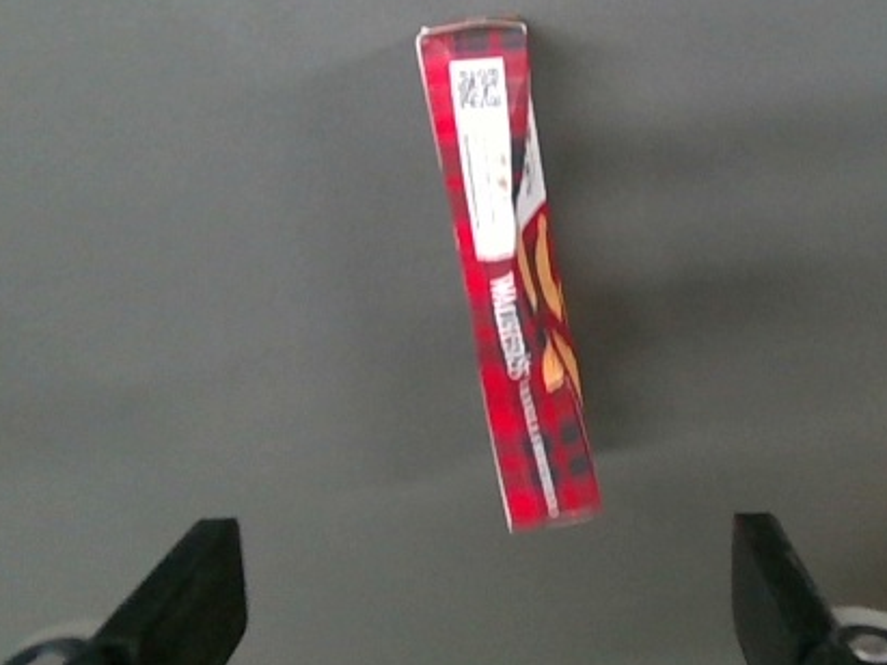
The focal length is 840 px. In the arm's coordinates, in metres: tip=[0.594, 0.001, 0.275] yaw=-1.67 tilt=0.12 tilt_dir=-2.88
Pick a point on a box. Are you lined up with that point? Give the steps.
Box: at (516, 305)
Going straight down, the gripper lands at: (491, 273)
Gap right in the image ≈ 0.010 m
Gap up in the image ≈ -0.015 m
Image right, in the arm's axes = (cos(yaw), sin(yaw)) = (cos(-1.67), sin(-1.67)) = (-0.099, -0.995)
Image up, in the arm's axes = (-sin(yaw), cos(yaw)) = (0.995, -0.099)
Move = gap right × image right + gap up × image up = 0.010 × (-0.099, -0.995) + (-0.015) × (0.995, -0.099) = (-0.016, -0.008) m
Target = tip + move = (0.594, 0.001) + (-0.016, -0.008) = (0.578, -0.007) m
Distance to move = √((-0.016)² + (-0.008)²) = 0.018 m
Lined up (within 0.02 m)? 0.018 < 0.02, so yes
